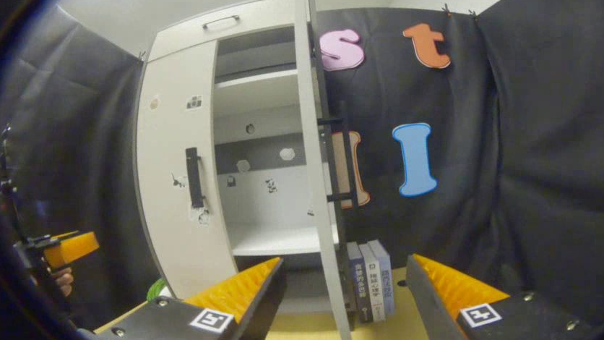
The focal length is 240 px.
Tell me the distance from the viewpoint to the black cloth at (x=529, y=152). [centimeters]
52.8 centimeters
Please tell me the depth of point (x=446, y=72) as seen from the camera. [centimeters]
71.2 centimeters
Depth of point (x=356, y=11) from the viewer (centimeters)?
80.9 centimeters
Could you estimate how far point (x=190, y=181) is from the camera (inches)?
17.4 inches
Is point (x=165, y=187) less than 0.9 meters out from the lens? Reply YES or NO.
YES
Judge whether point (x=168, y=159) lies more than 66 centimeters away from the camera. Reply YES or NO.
NO
